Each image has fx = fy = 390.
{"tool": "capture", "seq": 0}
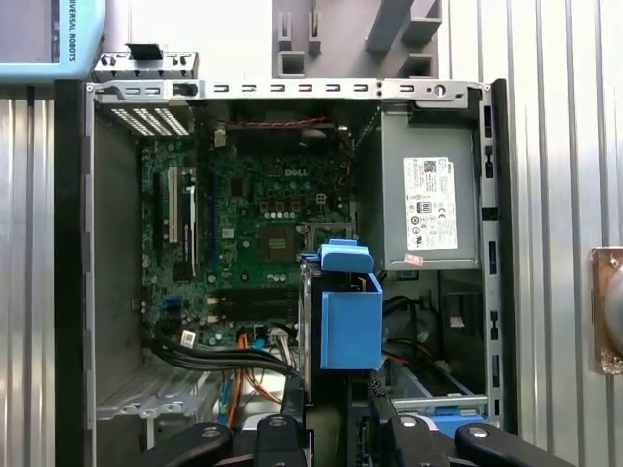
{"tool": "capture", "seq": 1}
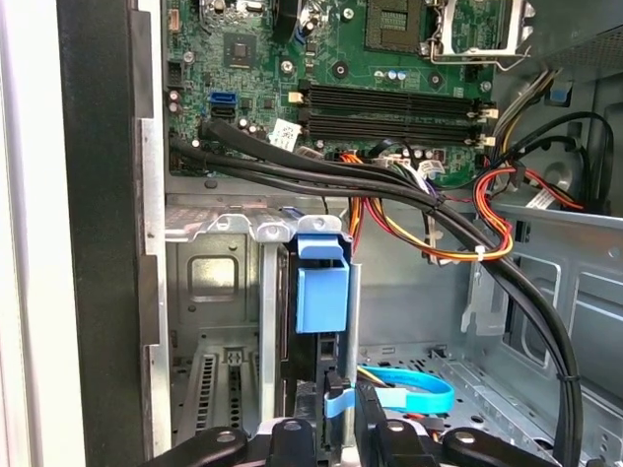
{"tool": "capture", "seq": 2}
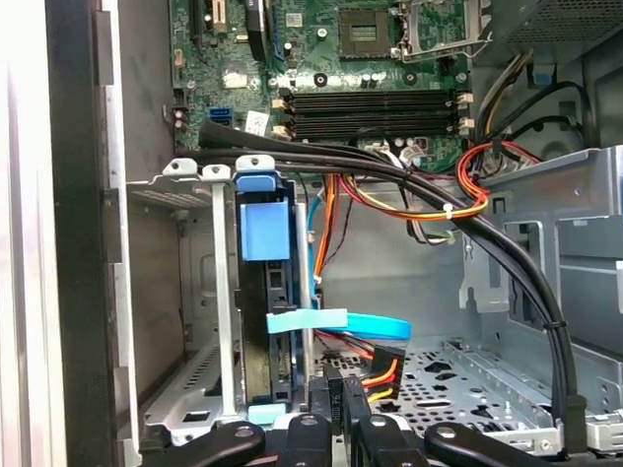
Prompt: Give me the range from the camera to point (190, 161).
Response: 17.7 cm

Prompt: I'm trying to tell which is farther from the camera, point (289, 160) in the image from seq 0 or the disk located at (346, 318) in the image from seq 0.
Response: point (289, 160) in the image from seq 0

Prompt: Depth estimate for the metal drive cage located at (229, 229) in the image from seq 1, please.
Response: 14.5 cm

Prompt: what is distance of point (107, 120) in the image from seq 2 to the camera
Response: 16.6 cm

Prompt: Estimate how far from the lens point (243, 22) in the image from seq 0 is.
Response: 48.5 cm

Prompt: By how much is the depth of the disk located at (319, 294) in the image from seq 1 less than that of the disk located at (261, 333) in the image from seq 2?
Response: 2.5 cm

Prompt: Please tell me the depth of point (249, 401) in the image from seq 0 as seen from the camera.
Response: 45.6 cm

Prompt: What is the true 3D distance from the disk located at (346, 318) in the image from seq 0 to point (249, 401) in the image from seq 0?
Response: 38.2 cm

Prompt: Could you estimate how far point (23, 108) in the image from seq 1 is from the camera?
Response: 11.2 cm

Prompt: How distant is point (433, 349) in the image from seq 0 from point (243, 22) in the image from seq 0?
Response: 46.2 cm

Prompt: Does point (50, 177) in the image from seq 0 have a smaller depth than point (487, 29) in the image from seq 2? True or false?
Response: false

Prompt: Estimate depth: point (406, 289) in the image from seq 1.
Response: 34.1 cm

